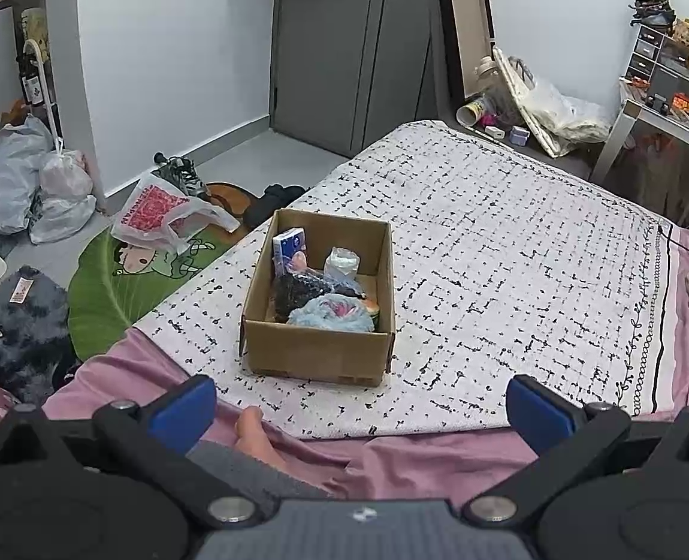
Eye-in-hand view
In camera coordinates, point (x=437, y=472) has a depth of 40.6 cm.
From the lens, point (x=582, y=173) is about 103.0 cm away.
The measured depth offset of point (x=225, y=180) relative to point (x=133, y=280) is 45.3 cm.
